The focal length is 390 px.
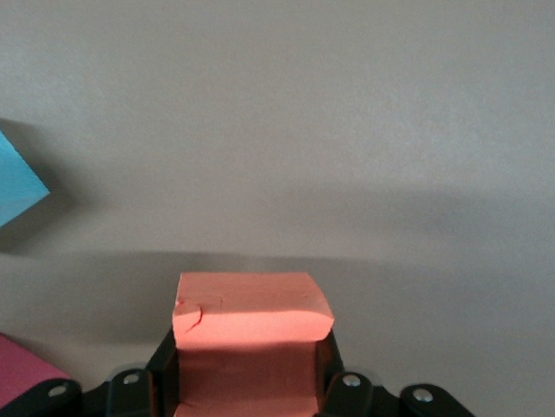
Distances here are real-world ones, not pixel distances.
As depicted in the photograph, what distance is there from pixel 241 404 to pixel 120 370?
0.551 ft

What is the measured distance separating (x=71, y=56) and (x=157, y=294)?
160mm

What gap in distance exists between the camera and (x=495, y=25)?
0.263 m

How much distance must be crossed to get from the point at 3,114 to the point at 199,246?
0.144 metres

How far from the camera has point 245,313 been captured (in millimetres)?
132

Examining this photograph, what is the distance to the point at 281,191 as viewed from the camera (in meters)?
0.261

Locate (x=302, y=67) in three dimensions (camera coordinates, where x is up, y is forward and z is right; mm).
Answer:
(92, 251, 16)

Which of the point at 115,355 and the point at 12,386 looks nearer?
the point at 12,386

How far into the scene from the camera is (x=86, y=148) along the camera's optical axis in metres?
0.242

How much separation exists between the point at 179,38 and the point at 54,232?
0.484 feet

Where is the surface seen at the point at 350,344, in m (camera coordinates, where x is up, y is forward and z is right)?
(-0.101, 0.284, 0.054)

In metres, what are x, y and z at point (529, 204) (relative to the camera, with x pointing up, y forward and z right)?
(0.003, 0.286, 0.188)

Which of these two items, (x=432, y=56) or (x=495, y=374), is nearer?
(x=432, y=56)

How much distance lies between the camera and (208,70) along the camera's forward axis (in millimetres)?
244

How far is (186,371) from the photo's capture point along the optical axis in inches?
5.22

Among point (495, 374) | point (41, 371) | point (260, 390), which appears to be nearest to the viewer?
point (260, 390)

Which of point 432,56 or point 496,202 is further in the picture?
point 496,202

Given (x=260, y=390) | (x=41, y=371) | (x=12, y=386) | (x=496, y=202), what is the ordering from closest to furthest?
(x=260, y=390) → (x=12, y=386) → (x=41, y=371) → (x=496, y=202)

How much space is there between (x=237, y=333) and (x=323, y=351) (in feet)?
0.104

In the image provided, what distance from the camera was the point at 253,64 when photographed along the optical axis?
247mm

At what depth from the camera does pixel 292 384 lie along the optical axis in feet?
0.449

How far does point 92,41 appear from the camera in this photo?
23.3cm

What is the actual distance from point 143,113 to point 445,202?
0.215 meters
